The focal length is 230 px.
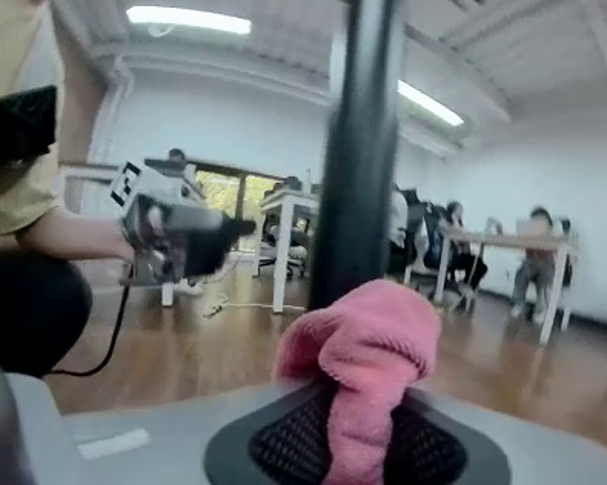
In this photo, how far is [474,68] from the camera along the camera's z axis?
2025 millimetres

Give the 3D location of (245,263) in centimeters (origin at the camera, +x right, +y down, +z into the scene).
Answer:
(-78.2, 27.0, 313.3)

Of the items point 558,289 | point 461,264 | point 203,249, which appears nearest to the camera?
point 203,249

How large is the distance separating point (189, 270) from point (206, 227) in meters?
0.091

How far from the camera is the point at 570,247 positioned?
965 mm

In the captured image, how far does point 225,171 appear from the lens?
11.313 feet

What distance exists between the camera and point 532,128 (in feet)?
6.635

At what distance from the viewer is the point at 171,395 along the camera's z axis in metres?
0.586

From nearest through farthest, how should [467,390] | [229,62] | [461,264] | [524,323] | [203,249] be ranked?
[203,249]
[467,390]
[524,323]
[461,264]
[229,62]

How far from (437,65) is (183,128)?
341.9cm

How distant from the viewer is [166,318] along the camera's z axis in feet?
3.630

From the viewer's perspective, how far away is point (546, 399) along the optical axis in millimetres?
464

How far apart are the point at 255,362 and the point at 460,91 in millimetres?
3871

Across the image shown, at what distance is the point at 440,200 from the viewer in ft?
12.322

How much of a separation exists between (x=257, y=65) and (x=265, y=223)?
210.5 centimetres

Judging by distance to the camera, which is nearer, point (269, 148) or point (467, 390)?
point (467, 390)

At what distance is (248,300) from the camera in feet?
5.259

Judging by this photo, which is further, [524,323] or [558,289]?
[524,323]

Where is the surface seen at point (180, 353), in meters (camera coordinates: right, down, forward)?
(-0.488, 0.411, 0.822)

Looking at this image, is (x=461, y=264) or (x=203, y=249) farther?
(x=461, y=264)

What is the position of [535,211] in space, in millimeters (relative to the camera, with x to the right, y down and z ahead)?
(2235, -362, 1547)

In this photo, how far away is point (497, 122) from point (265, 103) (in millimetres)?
3612

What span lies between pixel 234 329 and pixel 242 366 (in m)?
0.324
